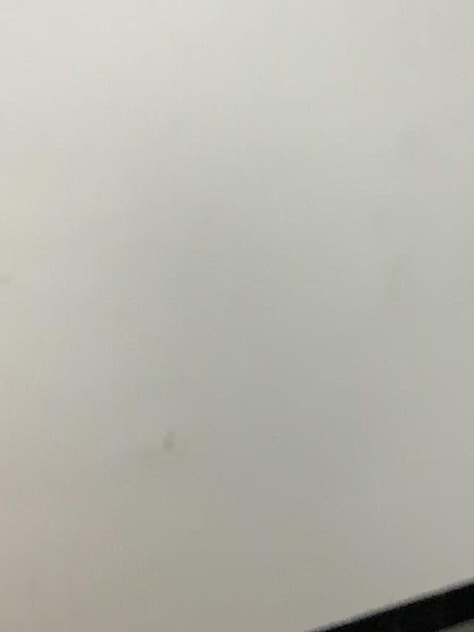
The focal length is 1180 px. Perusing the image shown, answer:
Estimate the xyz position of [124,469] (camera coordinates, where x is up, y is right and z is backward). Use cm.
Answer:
(-24, -18, -190)

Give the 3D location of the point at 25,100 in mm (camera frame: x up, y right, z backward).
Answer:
(296, -290, -1624)

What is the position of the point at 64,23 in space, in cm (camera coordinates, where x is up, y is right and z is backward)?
(40, -24, -161)

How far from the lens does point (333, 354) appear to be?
198cm

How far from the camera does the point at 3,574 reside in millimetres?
1876

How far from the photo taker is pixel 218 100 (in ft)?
5.70

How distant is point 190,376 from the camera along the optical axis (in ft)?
6.18

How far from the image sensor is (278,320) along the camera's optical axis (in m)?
1.91

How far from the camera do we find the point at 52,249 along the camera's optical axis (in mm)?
1716

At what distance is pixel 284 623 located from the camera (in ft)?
7.05

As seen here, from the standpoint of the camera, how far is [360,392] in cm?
203

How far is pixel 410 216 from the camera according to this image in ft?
6.38
